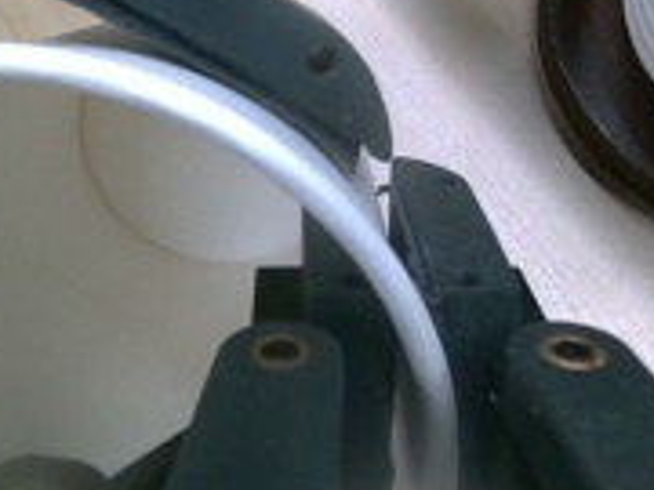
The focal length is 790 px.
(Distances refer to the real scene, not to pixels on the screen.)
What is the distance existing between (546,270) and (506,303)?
100 mm

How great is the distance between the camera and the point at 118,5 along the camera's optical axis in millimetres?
74

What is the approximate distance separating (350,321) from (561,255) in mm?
108

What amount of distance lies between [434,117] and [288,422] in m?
0.133

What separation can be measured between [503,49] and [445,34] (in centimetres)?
1.4

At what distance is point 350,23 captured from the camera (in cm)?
18.8

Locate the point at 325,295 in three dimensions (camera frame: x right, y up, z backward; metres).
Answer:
(0.000, -0.004, -0.073)

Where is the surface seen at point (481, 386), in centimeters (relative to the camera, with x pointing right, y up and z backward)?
(1.4, -1.3, -7.3)

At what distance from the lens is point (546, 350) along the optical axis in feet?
0.215

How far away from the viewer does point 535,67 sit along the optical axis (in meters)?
0.181

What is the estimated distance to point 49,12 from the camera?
0.196 metres

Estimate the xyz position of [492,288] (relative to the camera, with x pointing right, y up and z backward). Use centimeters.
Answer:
(1.5, -0.4, -7.2)

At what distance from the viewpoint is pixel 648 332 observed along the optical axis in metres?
0.163

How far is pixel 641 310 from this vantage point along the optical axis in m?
0.164

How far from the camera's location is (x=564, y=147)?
175 millimetres

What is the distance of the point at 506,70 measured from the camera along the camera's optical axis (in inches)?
7.12
